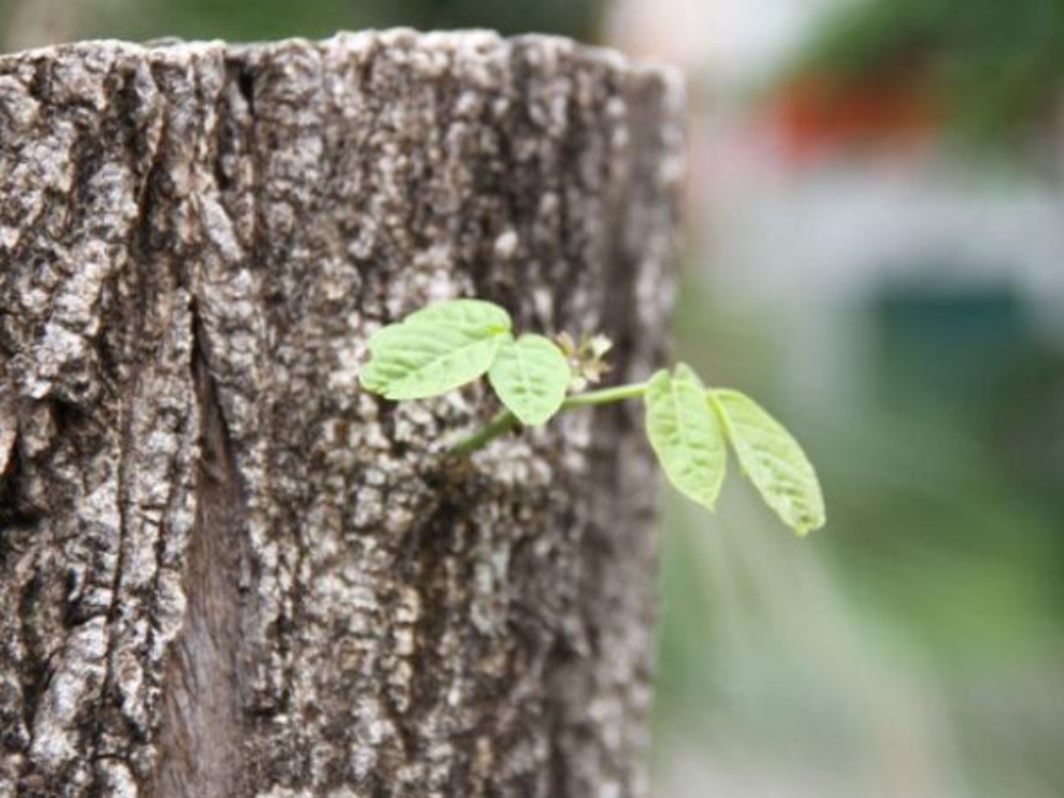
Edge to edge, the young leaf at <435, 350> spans 1.6 centimetres.
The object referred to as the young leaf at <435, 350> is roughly 3.0 centimetres long.
